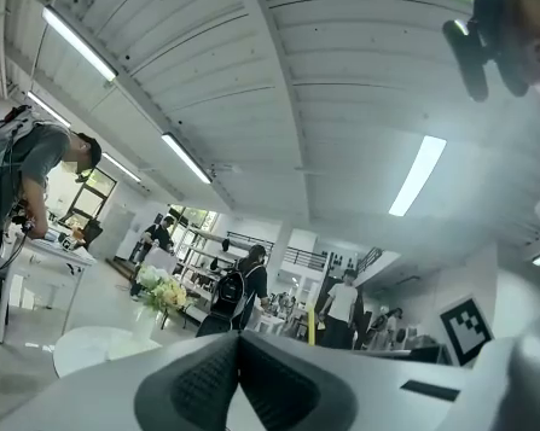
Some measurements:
In camera coordinates, the spot at x=376, y=300 has a depth of 4.95 metres.
The camera depth at the spot at x=135, y=214 is 4.20 metres.
The depth of the spot at x=276, y=219 exceeds that of the spot at x=213, y=117 by 1.71 metres.
The camera depth at the spot at x=294, y=115 is 1.74 metres.
